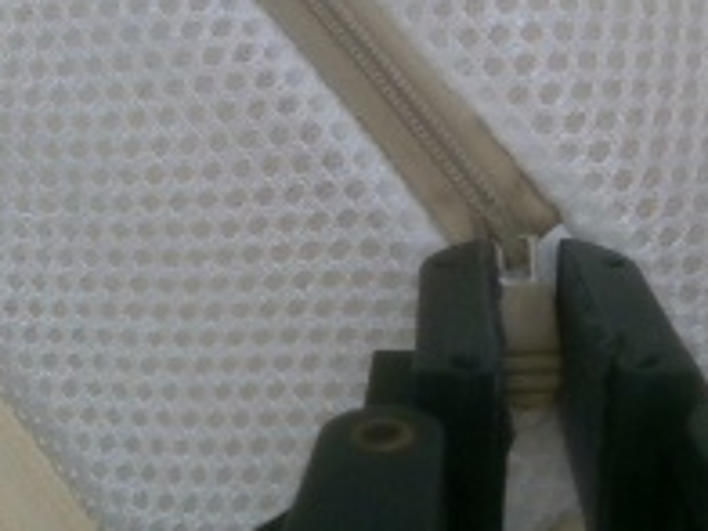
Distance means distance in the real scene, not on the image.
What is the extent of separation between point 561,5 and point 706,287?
0.149ft

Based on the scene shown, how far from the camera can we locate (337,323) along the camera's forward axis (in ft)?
0.347

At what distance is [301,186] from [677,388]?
0.055 metres

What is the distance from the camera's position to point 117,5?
4.57 inches

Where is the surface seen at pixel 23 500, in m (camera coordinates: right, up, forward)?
(-0.058, -0.042, 0.148)

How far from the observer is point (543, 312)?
3.68 inches

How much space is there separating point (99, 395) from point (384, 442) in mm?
62

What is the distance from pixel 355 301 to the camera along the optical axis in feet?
0.343

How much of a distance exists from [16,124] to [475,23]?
70 millimetres

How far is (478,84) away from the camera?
107 mm

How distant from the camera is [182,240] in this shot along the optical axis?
111mm

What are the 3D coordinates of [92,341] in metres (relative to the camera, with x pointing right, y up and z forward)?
(-0.037, -0.011, 0.118)

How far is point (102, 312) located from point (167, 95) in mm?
32

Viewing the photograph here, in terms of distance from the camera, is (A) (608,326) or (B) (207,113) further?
(B) (207,113)

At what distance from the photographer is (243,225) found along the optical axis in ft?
0.353

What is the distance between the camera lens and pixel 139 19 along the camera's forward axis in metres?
0.115

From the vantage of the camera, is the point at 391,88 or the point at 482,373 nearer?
the point at 482,373

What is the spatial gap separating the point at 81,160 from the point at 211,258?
0.084ft

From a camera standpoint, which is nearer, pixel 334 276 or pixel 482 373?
pixel 482 373

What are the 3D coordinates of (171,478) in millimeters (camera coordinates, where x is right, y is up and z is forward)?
(-25, -29, 113)

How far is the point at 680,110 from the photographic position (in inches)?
4.27
